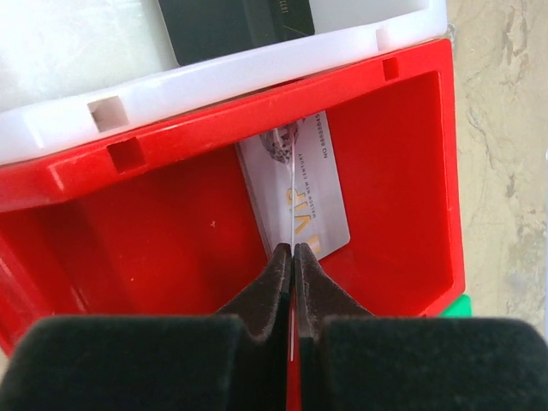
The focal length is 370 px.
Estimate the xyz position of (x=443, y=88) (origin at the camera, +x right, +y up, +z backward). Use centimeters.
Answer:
(6.6, 4.5, -14.0)

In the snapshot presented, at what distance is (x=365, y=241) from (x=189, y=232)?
0.099 m

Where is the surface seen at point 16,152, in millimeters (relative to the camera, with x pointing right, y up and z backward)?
(-55, 11, -83)

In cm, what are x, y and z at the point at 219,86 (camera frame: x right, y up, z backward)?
(-1.4, 3.1, -9.8)

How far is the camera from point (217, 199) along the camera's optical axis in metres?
0.183

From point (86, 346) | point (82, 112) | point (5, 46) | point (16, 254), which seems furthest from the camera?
point (5, 46)

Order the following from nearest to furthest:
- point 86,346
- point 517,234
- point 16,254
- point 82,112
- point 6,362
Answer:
point 86,346 → point 82,112 → point 16,254 → point 6,362 → point 517,234

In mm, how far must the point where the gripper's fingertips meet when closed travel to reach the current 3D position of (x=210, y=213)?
53

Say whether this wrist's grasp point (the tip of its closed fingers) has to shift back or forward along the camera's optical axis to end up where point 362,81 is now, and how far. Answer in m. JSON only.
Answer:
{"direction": "back", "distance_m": 0.030}

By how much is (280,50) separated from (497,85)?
26.3 cm

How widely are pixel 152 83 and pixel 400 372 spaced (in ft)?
0.270

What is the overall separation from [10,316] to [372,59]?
0.140 m

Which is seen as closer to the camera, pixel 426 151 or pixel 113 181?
pixel 113 181

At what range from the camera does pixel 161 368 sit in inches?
1.25

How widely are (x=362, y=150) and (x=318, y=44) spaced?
0.087 meters

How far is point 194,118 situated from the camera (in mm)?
95

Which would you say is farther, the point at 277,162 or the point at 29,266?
the point at 277,162

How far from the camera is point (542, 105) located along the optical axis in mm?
331

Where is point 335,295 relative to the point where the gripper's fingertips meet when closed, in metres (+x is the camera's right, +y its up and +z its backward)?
(0.007, -0.004, 0.060)

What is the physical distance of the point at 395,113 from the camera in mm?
161

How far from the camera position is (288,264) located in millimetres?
118

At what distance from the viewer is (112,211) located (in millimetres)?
161

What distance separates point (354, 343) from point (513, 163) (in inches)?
14.27

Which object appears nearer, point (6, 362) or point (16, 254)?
point (16, 254)

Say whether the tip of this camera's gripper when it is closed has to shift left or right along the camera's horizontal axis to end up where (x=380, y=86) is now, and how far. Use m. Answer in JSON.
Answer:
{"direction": "right", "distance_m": 0.028}

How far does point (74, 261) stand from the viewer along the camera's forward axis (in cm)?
15.7

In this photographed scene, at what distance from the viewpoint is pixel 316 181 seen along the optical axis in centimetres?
20.5
